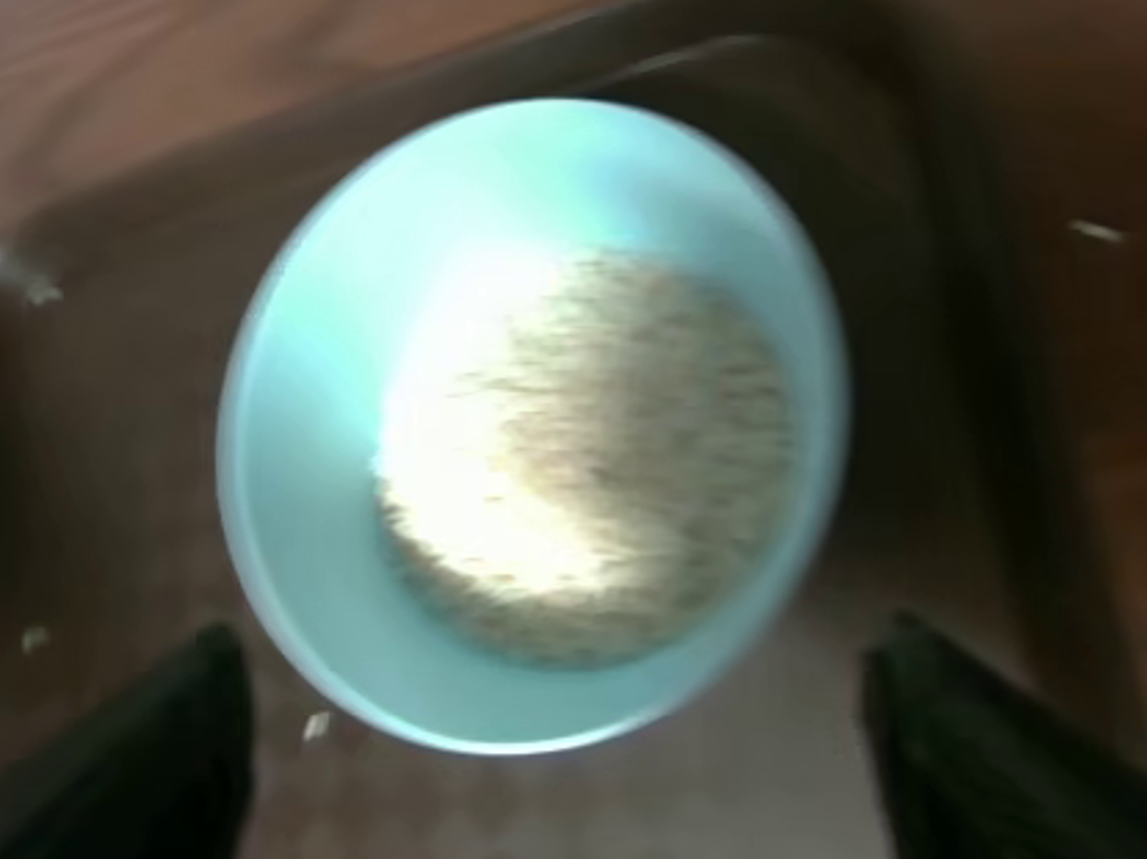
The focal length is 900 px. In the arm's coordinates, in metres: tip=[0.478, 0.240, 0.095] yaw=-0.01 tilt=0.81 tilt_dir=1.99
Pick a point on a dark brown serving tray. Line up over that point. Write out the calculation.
Dark brown serving tray: at (73, 556)
Where the gripper would land: (682, 679)
Offset right in the picture ≈ -0.189 m
Offset up in the picture ≈ 0.028 m
Picture right, in the arm's axes = (cos(yaw), sin(yaw)) = (cos(-0.01), sin(-0.01)) = (1.000, -0.010)
Picture up, in the arm's axes = (-sin(yaw), cos(yaw)) = (0.010, 1.000)
Move = offset right * picture right + offset up * picture up = -0.189 * (1.000, -0.010) + 0.028 * (0.010, 1.000) = (-0.189, 0.030) m
Goal = tip + move = (0.478, 0.240) + (-0.189, 0.030) = (0.289, 0.270) m
Distance to move = sqrt((-0.189)^2 + 0.030^2) = 0.191 m
Lined up before moving (within 0.02 m)? 0.191 >= 0.02, so no
